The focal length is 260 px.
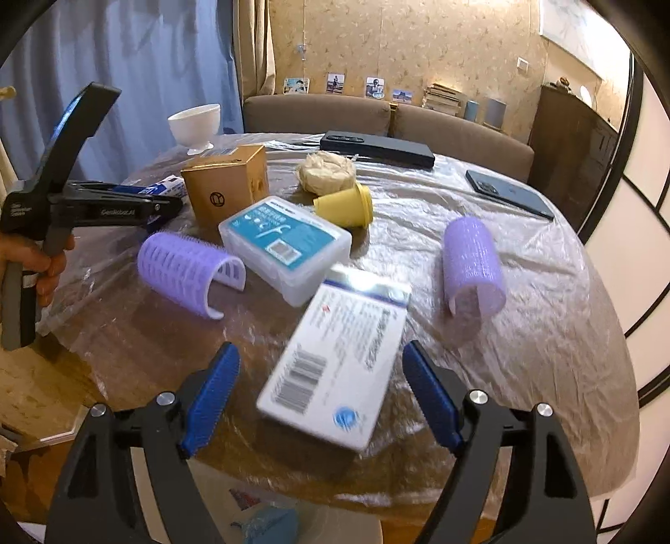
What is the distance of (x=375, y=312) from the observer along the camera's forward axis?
0.434 feet

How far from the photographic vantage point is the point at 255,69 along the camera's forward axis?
1.229 metres

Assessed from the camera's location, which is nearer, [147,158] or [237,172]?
[237,172]

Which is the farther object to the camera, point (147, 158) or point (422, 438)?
point (147, 158)

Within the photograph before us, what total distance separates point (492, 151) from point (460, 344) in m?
1.633

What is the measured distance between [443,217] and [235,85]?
1.705 m

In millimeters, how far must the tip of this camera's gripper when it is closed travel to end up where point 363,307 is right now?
31

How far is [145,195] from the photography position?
161 mm

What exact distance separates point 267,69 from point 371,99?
2.380 ft

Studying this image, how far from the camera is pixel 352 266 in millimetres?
180

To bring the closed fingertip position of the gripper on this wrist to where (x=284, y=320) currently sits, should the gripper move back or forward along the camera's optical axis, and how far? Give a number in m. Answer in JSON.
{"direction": "forward", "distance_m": 0.021}

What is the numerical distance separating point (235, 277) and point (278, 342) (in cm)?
5.2

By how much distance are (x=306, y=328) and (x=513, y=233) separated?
246mm

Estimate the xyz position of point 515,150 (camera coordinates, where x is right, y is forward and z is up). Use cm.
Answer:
(119.1, 110.3, 81.8)

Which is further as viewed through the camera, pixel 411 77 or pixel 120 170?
pixel 411 77

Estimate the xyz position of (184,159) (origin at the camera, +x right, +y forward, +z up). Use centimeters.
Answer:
(-21.8, 32.9, 19.5)

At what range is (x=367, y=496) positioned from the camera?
0.087 metres

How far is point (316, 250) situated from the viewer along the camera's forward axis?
153 mm

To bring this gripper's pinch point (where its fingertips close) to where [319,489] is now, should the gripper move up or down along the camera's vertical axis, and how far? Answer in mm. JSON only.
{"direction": "down", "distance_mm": 57}

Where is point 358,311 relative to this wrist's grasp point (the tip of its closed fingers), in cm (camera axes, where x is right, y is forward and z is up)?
(1.7, 0.4, 2.2)

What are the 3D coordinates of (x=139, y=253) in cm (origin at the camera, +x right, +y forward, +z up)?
(-12.4, 14.3, 2.0)

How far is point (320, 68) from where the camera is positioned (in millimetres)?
1333

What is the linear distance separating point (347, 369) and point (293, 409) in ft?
0.099

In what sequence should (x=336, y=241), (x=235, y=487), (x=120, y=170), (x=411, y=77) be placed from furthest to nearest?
(x=411, y=77), (x=120, y=170), (x=336, y=241), (x=235, y=487)

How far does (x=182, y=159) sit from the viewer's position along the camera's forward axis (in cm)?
32.9

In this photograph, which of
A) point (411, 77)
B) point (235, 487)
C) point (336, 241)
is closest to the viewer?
point (235, 487)

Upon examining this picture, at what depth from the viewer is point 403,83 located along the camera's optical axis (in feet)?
4.234
